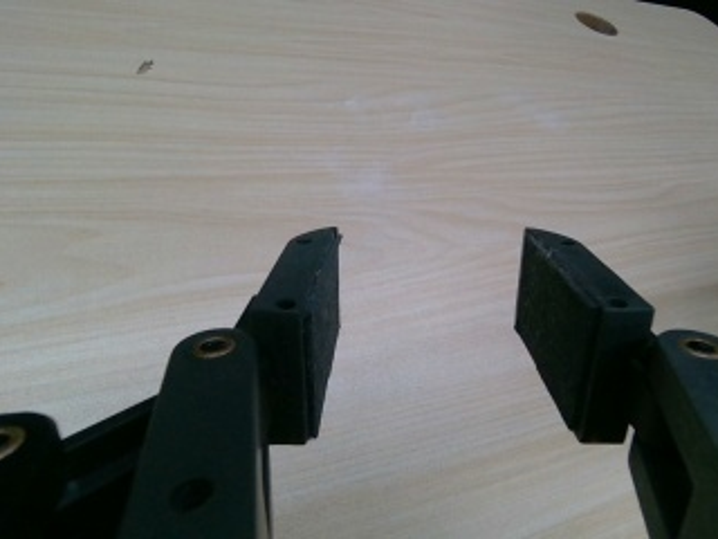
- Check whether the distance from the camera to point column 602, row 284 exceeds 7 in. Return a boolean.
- False
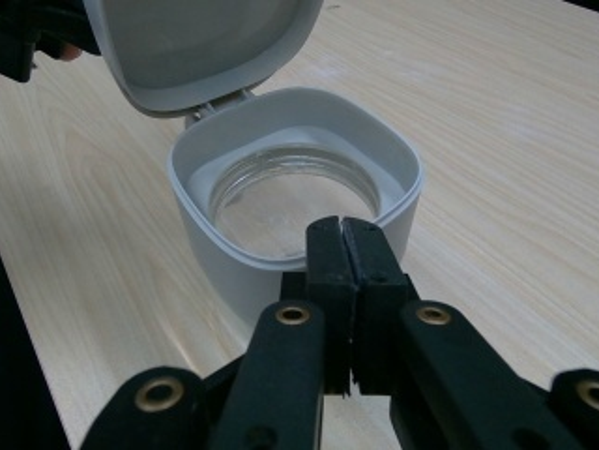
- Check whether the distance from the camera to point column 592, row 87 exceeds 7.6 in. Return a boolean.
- True
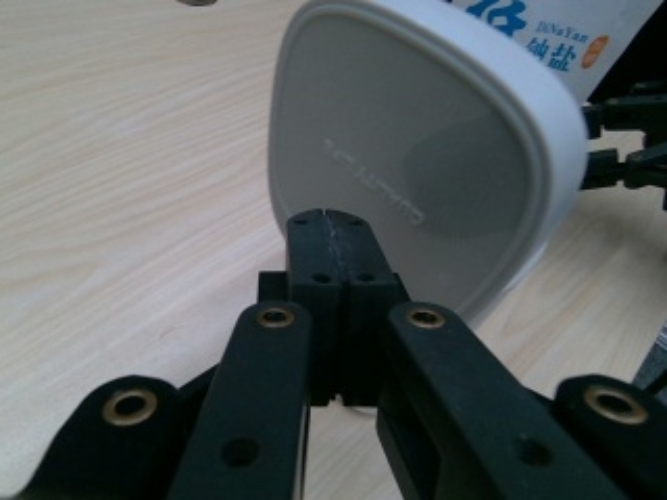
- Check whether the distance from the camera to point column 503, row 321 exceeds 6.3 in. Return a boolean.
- True
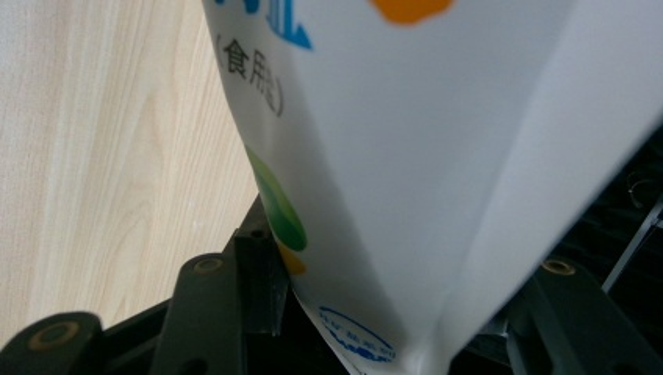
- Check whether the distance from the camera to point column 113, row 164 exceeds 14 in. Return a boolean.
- False
